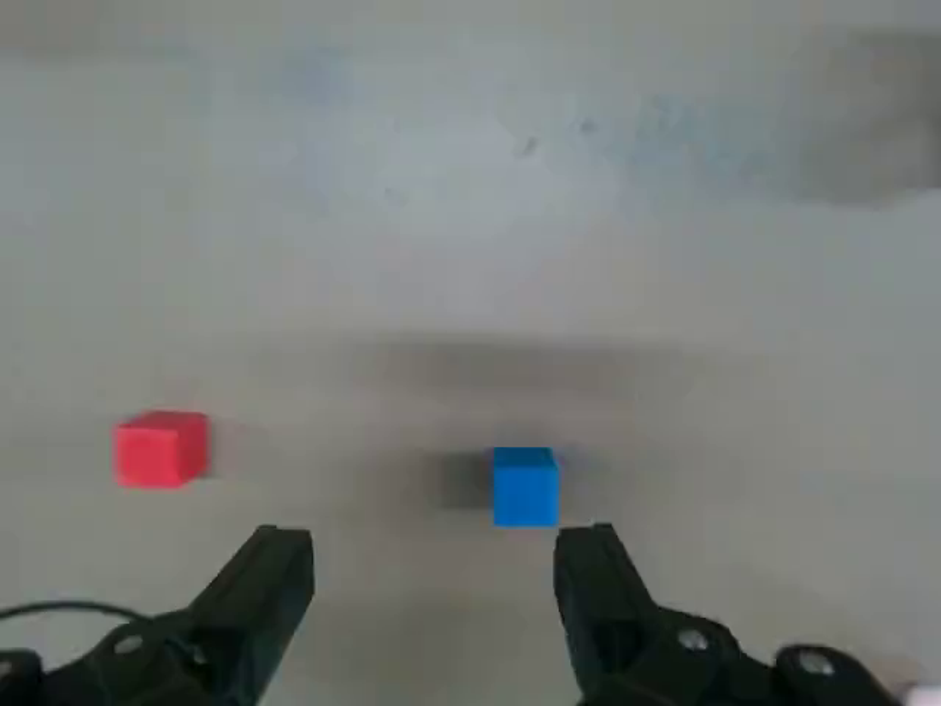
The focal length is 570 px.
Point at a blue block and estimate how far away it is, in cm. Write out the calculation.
Pixel: (524, 471)
Opposite edges: (525, 447), (525, 525)
Apparent size = 525 - 447 = 78 px
True size ~ 4.5 cm
Distance = focal length * true size / apparent size = 570 * 4.5 / 78 = 32.9 cm
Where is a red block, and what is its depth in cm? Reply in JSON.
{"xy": [162, 447], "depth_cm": 30.9}
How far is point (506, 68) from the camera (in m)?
0.308
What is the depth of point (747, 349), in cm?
33.3
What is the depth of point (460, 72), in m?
0.308
